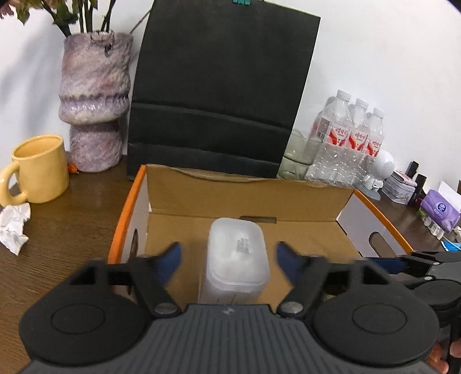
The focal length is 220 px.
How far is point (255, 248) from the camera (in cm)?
15.2
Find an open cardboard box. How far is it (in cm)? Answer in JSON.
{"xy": [247, 196], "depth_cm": 29.5}
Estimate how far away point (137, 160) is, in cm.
32.7
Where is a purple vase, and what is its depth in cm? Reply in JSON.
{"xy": [94, 101], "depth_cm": 26.2}
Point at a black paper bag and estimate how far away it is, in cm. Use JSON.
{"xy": [222, 86], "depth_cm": 29.1}
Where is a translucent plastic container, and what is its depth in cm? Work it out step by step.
Position in the image: (235, 259)
Edge pixels: (206, 259), (269, 266)
Size in the image = sqrt((269 - 206)^2 + (266 - 259)^2) = 63 px
Actual size ≈ 4.4 cm
Distance = focal length * actual size / size in the image = 220 * 4.4 / 63 = 15.4 cm
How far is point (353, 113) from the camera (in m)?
0.423
